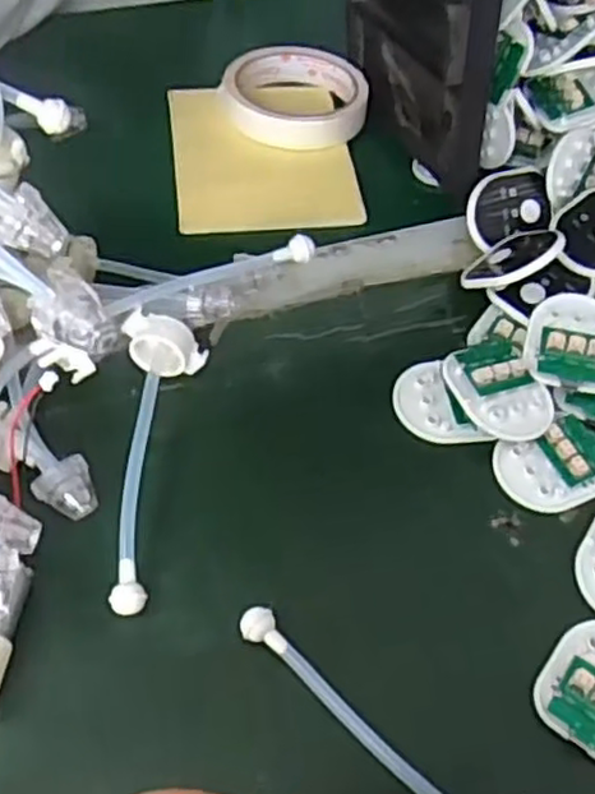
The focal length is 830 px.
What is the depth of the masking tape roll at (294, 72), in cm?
55.3
